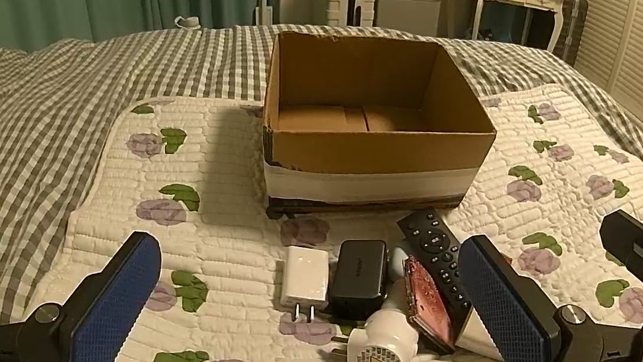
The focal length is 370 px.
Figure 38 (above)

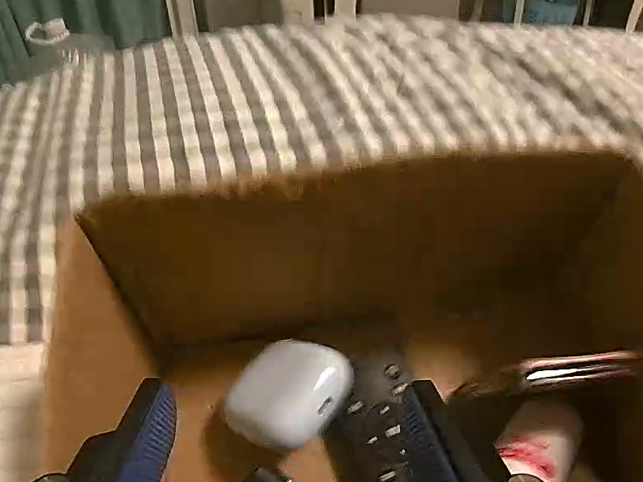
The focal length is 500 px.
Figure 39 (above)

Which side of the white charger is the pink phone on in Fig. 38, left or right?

right

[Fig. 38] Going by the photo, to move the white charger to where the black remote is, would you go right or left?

right

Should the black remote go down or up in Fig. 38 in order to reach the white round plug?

down

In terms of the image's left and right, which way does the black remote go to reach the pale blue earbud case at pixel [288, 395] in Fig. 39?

left

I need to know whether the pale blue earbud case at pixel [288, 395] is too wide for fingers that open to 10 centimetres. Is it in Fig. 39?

no

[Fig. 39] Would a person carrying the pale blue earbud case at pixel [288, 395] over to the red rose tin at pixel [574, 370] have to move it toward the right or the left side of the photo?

right

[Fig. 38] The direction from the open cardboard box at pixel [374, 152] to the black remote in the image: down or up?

down

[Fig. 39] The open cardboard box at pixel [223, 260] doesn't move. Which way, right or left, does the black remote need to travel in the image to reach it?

left

